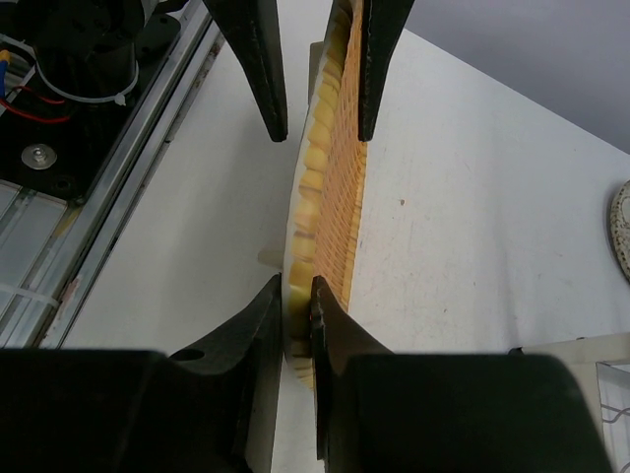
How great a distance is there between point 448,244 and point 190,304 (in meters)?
0.241

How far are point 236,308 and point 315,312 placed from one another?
0.180 meters

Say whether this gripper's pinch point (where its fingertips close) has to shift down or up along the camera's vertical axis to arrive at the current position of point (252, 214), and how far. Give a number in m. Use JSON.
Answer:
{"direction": "up", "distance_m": 0.039}

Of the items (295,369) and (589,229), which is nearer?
(295,369)

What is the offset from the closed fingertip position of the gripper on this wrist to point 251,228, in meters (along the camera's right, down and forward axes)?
(-0.044, -0.028, 0.152)

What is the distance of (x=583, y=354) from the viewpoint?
0.286m

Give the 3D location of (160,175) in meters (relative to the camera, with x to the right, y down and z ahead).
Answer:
(-0.117, -0.050, 0.291)

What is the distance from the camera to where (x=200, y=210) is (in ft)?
0.958

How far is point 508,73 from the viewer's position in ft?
1.784

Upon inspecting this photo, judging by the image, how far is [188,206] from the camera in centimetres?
29.0

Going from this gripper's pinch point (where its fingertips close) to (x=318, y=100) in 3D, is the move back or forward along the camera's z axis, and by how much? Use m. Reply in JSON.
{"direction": "back", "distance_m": 0.019}

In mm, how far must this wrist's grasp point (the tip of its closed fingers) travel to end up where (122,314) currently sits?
156

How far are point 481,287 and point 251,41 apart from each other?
0.316 metres

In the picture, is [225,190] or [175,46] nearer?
[225,190]

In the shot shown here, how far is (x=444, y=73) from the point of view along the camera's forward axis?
472 mm

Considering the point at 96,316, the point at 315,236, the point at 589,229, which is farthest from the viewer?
the point at 589,229

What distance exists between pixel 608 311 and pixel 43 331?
0.518m

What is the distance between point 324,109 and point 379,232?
22.5 cm

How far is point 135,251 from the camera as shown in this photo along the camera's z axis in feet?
0.866

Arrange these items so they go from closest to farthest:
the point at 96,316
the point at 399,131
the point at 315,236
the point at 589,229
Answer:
the point at 315,236 < the point at 96,316 < the point at 399,131 < the point at 589,229

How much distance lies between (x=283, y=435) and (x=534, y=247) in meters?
0.324

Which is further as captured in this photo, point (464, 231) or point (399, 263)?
point (464, 231)

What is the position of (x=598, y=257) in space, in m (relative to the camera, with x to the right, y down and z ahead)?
(0.329, 0.018, 0.444)

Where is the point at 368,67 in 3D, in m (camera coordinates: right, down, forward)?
(0.019, -0.061, 0.134)

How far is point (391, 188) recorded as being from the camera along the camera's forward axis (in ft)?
1.214

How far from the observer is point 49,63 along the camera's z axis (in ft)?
0.810

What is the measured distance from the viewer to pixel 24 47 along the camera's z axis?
28.3 centimetres
